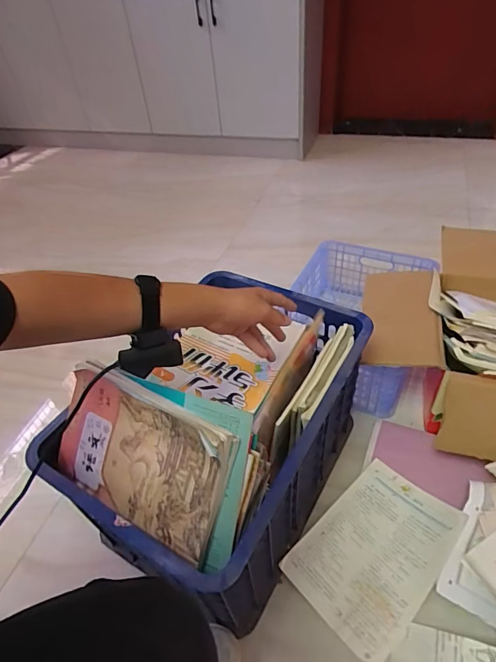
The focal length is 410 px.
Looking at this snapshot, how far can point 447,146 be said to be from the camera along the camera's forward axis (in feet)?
6.748

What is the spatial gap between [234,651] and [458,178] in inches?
73.63

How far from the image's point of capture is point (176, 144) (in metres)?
2.255

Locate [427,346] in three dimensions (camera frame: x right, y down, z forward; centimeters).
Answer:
(34.1, 2.9, 78.0)

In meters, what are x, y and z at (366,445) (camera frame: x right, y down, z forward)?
(0.252, 0.243, 0.874)

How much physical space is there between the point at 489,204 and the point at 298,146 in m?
0.924

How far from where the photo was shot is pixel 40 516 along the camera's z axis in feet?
2.651

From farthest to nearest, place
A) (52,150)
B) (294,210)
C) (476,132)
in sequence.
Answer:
(52,150) → (476,132) → (294,210)

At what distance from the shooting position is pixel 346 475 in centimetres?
83.3

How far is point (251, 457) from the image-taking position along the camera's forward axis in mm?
488

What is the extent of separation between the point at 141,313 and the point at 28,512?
0.602m

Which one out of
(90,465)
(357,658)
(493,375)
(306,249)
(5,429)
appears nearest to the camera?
(90,465)

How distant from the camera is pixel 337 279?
125.0cm

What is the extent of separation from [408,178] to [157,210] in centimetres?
111.3

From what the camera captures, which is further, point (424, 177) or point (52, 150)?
point (52, 150)

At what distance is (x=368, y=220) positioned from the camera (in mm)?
1608

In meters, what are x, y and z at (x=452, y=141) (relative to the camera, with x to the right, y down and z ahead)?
(1.031, -0.954, 2.073)

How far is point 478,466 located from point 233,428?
551mm

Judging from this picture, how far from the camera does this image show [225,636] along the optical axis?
24.84 inches

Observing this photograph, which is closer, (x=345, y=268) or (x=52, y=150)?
(x=345, y=268)

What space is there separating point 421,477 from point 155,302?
0.630 m

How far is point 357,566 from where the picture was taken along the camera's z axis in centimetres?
71.2

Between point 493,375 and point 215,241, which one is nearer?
point 493,375
